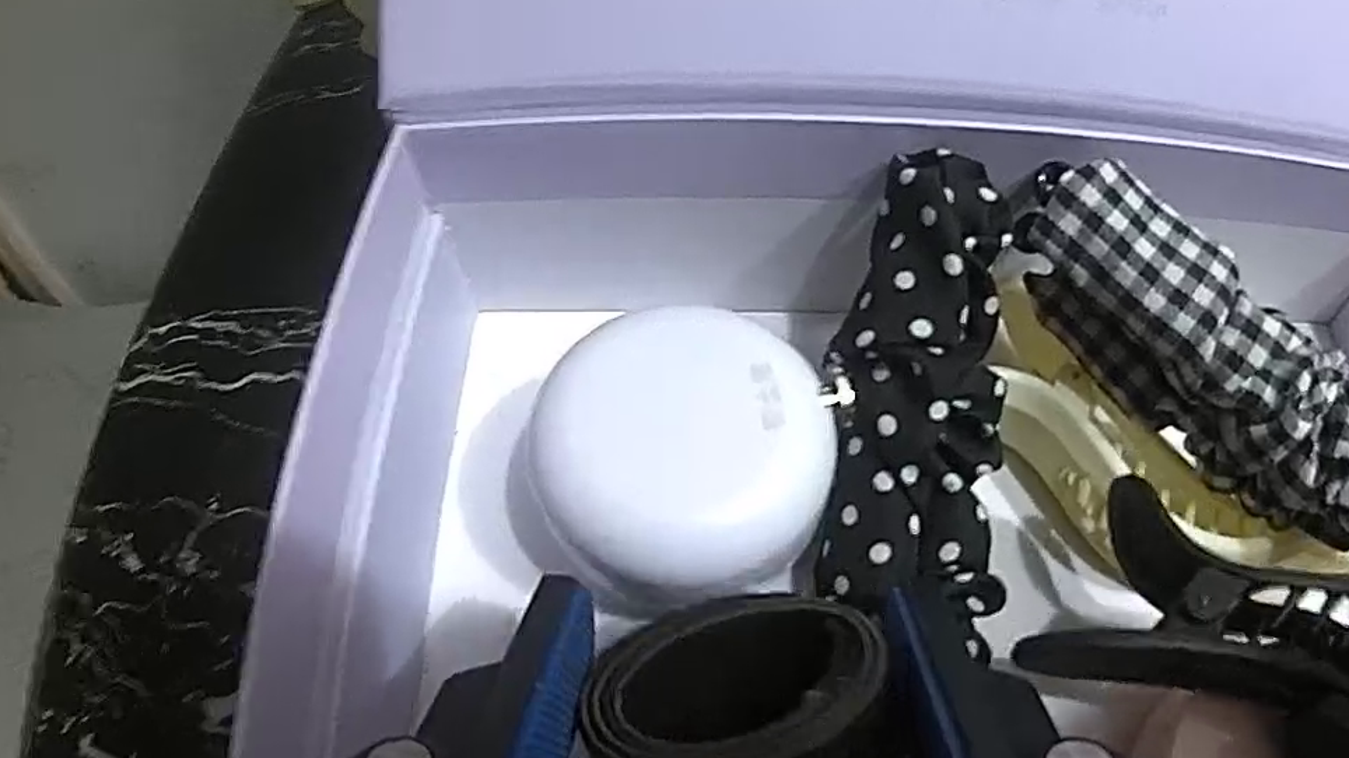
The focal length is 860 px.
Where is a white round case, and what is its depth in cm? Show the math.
Location: (680, 452)
Endpoints: (531, 490), (833, 419)
Span in the image = √((833 - 531)² + (490 - 419)²) = 310 px
Real span ≈ 4.8 cm
Depth = focal length · real span / span in the image = 860 · 4.8 / 310 = 13.3 cm
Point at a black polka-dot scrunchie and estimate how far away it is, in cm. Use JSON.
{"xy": [918, 396], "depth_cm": 13.2}
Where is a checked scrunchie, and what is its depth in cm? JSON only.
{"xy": [1233, 368], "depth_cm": 12.2}
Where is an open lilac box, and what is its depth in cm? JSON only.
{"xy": [323, 452], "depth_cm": 11.1}
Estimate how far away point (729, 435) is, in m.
0.129
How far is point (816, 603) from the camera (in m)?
0.109
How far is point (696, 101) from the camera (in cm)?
13.8
